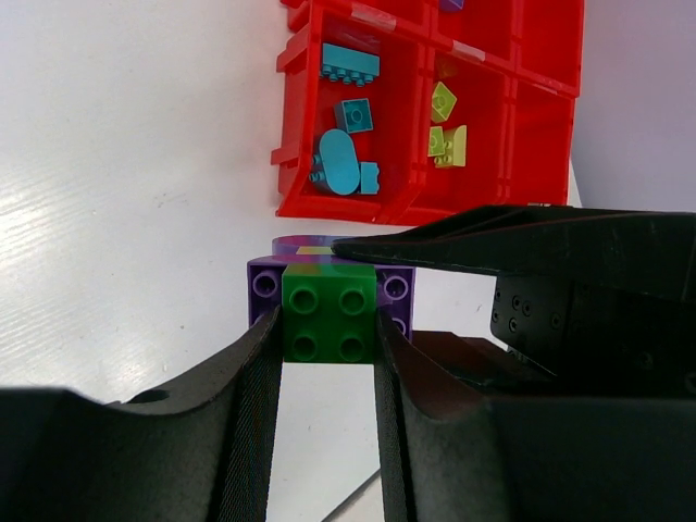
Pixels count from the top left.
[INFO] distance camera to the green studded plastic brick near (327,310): 13.8 cm
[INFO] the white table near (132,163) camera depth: 35.1 cm
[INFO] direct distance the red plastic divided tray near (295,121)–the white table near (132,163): 14.1 cm
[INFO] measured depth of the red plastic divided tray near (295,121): 37.4 cm
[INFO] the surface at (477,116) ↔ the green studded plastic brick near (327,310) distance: 41.7 cm
